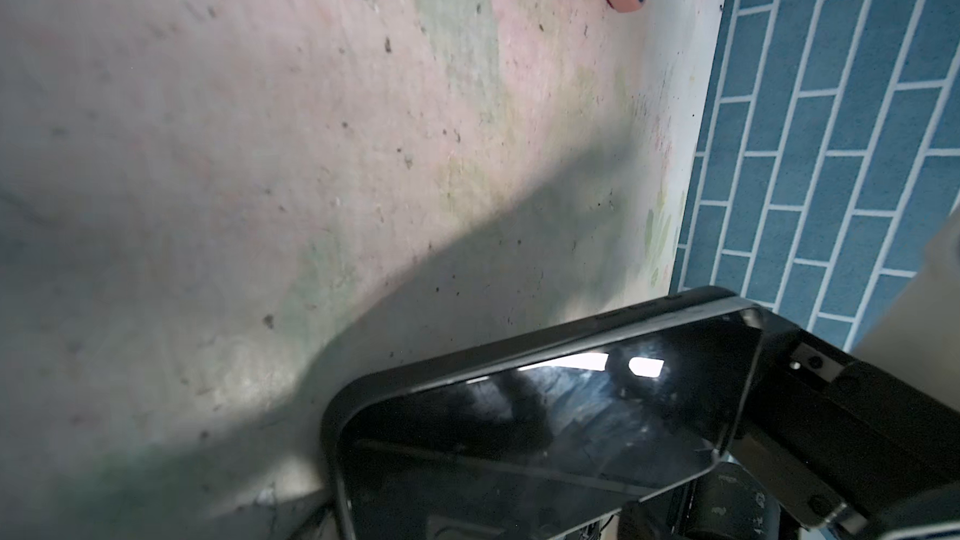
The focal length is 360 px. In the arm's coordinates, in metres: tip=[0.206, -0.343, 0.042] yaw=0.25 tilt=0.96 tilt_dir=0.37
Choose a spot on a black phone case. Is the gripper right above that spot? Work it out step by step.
Black phone case: at (533, 340)
Where the gripper would land: (448, 502)
Error right in the image: about 0.030 m
Error up in the image: about 0.036 m
Image right, in the arm's axes = (cos(yaw), sin(yaw)) = (cos(0.25), sin(0.25)) = (0.969, 0.247)
Image up, in the arm's axes = (-sin(yaw), cos(yaw)) = (-0.247, 0.969)
Move = error right * image right + error up * image up = 0.030 * (0.969, 0.247) + 0.036 * (-0.247, 0.969) = (0.020, 0.042) m
Target = tip + move = (0.206, -0.343) + (0.020, 0.042) = (0.226, -0.301) m
Distance to move = sqrt(0.020^2 + 0.042^2) = 0.047 m
Lined up (within 0.02 m)? 0.047 >= 0.02, so no
